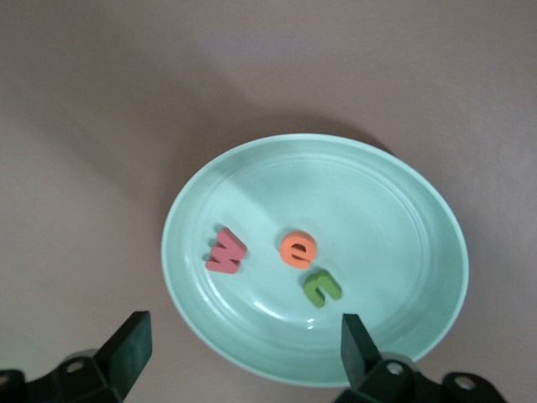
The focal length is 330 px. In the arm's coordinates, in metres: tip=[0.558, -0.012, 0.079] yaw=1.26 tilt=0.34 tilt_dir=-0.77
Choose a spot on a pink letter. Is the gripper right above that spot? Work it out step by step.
Pink letter: pixel (228, 251)
Spot straight below the gripper: (270, 244)
Offset right in the picture ≈ -0.029 m
Offset up in the picture ≈ -0.005 m
Picture right, in the arm's axes = (cos(yaw), sin(yaw)) = (cos(1.26), sin(1.26)) = (0.306, 0.952)
Picture up, in the arm's axes = (-sin(yaw), cos(yaw)) = (-0.952, 0.306)
Move = offset right · picture right + offset up · picture up = -0.029 · (0.306, 0.952) + (-0.005) · (-0.952, 0.306) = (-0.004, -0.029) m
Goal = tip + move = (0.558, -0.012) + (-0.004, -0.029) = (0.554, -0.041) m
Length of the move = √((-0.004)² + (-0.029)²) = 0.029 m
Lined up (within 0.02 m)? 0.029 ≥ 0.02, so no
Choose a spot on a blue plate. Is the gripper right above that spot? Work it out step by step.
Blue plate: pixel (387, 234)
Spot straight below the gripper: (270, 244)
Offset right in the picture ≈ 0.078 m
Offset up in the picture ≈ 0.015 m
Picture right, in the arm's axes = (cos(yaw), sin(yaw)) = (cos(1.26), sin(1.26)) = (0.306, 0.952)
Picture up, in the arm's axes = (-sin(yaw), cos(yaw)) = (-0.952, 0.306)
Move = offset right · picture right + offset up · picture up = 0.078 · (0.306, 0.952) + 0.015 · (-0.952, 0.306) = (0.010, 0.079) m
Goal = tip + move = (0.558, -0.012) + (0.010, 0.079) = (0.568, 0.067) m
Length of the move = √(0.010² + 0.079²) = 0.080 m
Lined up (within 0.02 m)? 0.080 ≥ 0.02, so no
